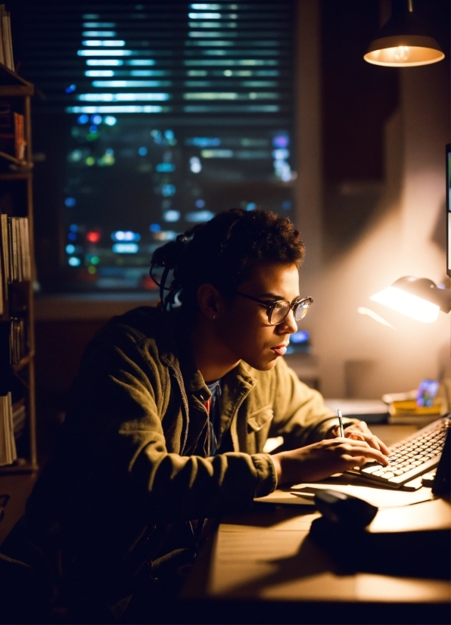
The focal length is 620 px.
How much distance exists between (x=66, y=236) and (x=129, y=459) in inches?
93.2

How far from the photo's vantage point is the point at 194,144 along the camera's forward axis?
3297mm

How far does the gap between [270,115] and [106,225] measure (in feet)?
3.47

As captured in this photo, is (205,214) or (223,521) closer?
(223,521)

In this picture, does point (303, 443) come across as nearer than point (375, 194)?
Yes

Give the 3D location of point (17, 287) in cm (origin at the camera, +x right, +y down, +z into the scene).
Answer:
(-79, -9, 234)

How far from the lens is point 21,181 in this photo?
235 cm

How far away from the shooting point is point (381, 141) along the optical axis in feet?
10.2

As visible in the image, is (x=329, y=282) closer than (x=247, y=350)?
No

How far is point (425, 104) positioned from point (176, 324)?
5.31 ft

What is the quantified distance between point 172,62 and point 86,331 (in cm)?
149

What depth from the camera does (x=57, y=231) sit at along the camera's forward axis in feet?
10.9

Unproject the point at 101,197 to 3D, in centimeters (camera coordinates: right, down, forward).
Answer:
(-67, -62, 333)

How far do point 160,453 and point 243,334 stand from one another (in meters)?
0.39

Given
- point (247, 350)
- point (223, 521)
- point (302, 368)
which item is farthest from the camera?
point (302, 368)

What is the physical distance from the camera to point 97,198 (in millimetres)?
3334

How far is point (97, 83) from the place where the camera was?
325cm

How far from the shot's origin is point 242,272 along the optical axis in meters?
1.44

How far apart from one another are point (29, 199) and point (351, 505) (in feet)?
5.80

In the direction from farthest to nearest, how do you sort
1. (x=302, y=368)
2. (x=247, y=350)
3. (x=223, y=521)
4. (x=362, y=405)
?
(x=302, y=368) > (x=362, y=405) > (x=247, y=350) > (x=223, y=521)

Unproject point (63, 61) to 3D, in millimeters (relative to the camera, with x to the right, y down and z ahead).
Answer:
(-846, -1313, 3238)

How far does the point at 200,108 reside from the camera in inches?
129

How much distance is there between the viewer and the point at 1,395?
6.65ft
